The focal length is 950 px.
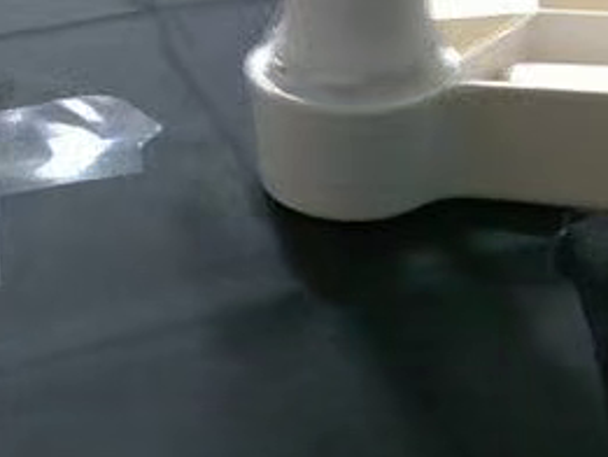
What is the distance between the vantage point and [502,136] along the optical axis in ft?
0.824

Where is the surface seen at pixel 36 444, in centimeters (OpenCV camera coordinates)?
(-5.5, 4.5, 19.2)

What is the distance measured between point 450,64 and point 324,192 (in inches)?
1.84

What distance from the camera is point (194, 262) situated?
0.802ft

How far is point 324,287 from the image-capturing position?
0.237 meters

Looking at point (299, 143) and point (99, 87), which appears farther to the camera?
point (99, 87)

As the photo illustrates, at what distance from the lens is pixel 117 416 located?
200mm

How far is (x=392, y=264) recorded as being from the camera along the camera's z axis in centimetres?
24.5

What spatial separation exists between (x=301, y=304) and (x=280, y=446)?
0.150 feet

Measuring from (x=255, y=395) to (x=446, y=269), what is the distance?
0.065m

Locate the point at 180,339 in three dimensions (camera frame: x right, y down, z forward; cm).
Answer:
(-2.9, 2.6, 22.0)

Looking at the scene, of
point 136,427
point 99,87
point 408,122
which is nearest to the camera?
point 136,427

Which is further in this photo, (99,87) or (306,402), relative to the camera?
(99,87)

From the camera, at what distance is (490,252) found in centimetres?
25.0

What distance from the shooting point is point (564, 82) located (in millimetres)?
251

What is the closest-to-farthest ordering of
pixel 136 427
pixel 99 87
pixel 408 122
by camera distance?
pixel 136 427 < pixel 408 122 < pixel 99 87

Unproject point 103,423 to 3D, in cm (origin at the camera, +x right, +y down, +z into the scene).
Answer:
(-4.2, 4.1, 19.8)

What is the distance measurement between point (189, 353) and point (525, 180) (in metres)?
0.103

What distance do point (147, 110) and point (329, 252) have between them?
0.323 ft

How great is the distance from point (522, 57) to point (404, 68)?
0.063 meters

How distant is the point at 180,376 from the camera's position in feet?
0.688

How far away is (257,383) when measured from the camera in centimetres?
20.9
